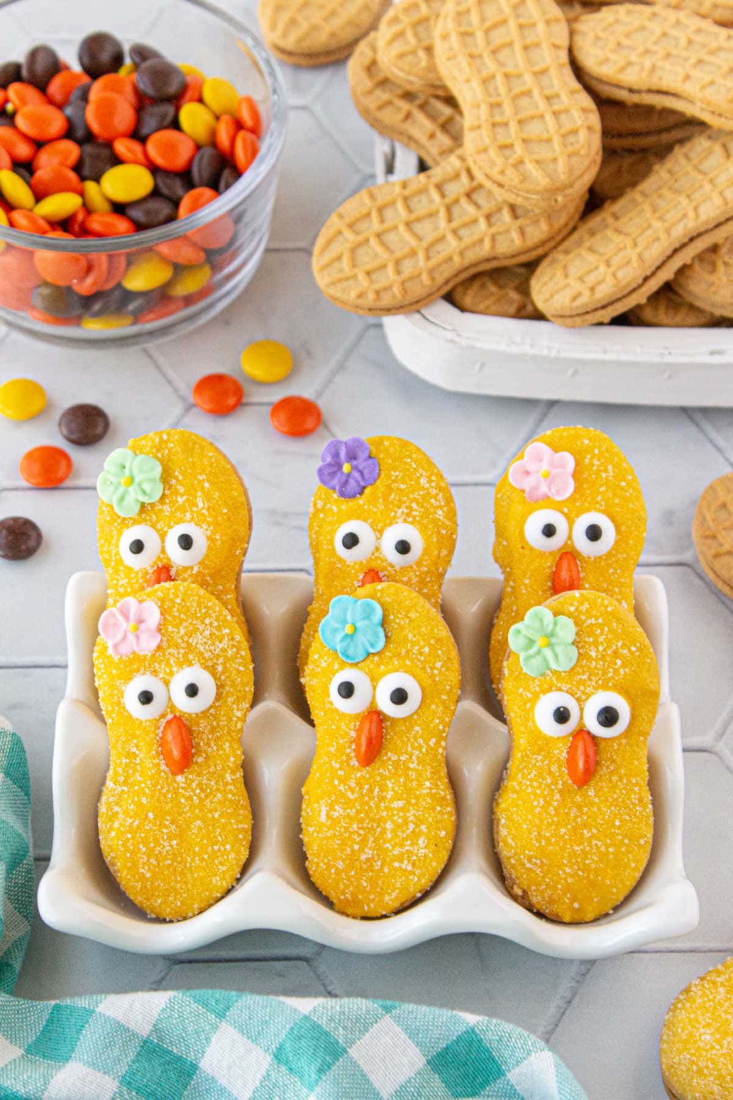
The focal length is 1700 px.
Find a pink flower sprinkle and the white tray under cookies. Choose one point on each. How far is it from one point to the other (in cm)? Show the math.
Pink flower sprinkle: pixel (543, 473), depth: about 39.9 cm
White tray under cookies: pixel (280, 803), depth: about 39.6 cm
Offset across the image: about 9.8 cm
Depth offset = 39.9 - 39.6 = 0.3 cm
Distance = sqrt(offset across the image^2 + depth offset^2) = sqrt(9.8^2 + 0.3^2) = 9.8 cm
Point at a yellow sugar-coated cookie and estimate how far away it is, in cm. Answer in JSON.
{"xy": [576, 757], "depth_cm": 37.7}
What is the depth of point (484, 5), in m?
0.463
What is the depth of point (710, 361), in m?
0.465
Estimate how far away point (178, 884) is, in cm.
38.5
